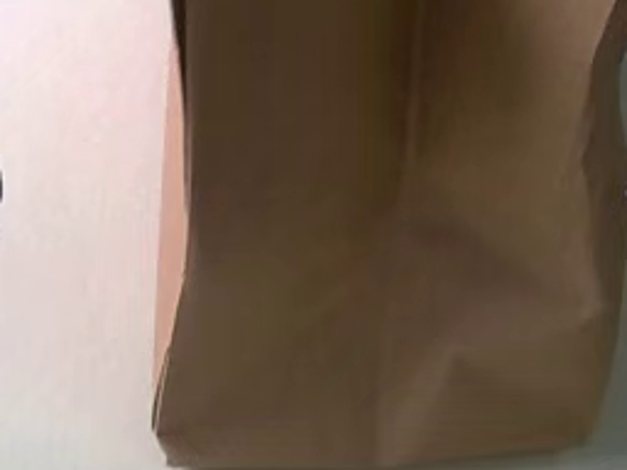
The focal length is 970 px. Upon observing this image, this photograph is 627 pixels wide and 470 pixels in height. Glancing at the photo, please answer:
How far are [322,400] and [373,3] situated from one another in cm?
9.6

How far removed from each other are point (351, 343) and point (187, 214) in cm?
5.6

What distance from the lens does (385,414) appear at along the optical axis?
0.217 m

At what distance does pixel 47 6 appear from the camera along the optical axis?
0.321 meters

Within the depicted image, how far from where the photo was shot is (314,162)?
16.6cm

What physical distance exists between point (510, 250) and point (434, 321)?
2.5 centimetres

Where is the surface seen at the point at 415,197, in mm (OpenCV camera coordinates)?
(18, -7, 181)

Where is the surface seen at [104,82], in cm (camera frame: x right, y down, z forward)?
(-6.7, -4.9, 30.3)

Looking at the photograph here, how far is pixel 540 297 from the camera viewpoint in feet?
0.618

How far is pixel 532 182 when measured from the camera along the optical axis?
0.168 meters

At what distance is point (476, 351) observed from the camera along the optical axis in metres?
0.201

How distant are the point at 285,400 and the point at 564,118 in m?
0.091

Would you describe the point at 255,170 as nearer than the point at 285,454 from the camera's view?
Yes

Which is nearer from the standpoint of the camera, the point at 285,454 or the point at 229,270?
the point at 229,270

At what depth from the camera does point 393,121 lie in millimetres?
169

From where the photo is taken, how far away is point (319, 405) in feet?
0.706

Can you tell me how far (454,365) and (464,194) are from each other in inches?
1.69

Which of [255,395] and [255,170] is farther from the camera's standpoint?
[255,395]

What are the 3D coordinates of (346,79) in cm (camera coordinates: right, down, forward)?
(0.5, -2.5, 15.7)

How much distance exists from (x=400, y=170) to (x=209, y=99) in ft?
0.148

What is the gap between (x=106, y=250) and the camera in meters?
0.266
